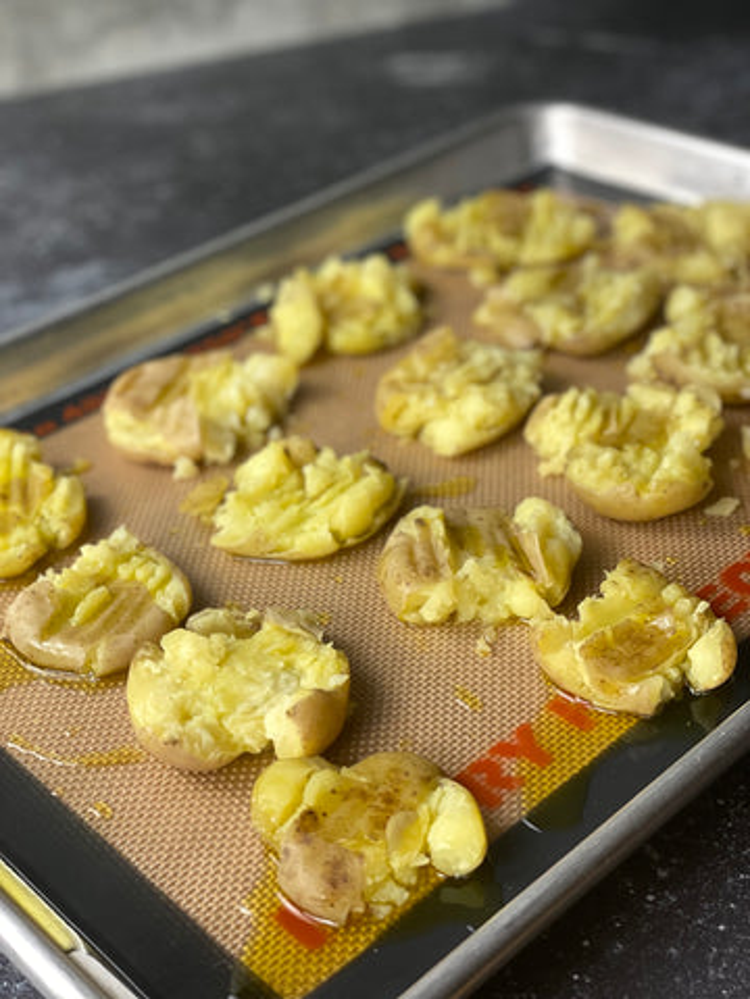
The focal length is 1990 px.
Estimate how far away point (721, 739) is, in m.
0.584
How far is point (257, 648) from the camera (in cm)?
62.1
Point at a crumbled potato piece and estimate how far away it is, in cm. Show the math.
Position in the image: (363, 831)
Edges: (259, 831), (484, 829)
Size in pixels = sqrt((484 - 259)**2 + (831 - 829)**2) = 225 px
Physical size ~ 6.3 cm
Distance from the camera = focal length * physical size / size in pixels = 1990 * 6.3 / 225 = 55.7 cm
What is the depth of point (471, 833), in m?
0.556
